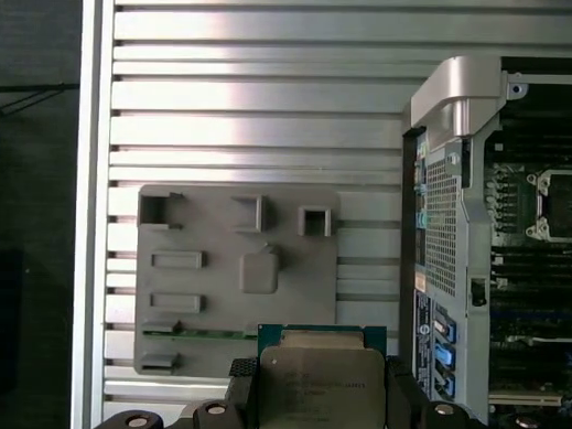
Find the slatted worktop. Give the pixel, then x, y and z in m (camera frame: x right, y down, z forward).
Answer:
[265,81], at (-0.023, -0.149, 0.485)

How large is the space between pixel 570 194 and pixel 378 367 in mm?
401

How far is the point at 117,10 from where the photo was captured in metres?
0.497

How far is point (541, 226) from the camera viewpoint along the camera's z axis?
443mm

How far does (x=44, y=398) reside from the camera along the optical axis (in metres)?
1.360

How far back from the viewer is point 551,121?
445mm

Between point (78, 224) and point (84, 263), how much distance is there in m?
0.044

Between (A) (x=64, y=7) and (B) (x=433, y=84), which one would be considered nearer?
(B) (x=433, y=84)

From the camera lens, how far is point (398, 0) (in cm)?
47.7

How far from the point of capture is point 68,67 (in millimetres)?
1383

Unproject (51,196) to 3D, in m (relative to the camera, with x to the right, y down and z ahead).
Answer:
(-0.735, -0.056, 1.374)

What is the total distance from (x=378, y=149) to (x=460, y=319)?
0.220 m

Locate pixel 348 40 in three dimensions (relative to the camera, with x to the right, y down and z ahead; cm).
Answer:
(7.0, -19.4, 48.0)

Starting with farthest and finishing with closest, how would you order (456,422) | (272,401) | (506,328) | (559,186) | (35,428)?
(35,428), (559,186), (506,328), (272,401), (456,422)

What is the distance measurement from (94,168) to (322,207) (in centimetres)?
26.5

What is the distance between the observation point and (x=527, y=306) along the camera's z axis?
1.462 feet

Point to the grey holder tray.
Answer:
(236, 268)

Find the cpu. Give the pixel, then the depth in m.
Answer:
[321,405], 0.150 m

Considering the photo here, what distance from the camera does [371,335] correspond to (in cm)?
16.6

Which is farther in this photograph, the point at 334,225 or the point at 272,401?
the point at 334,225
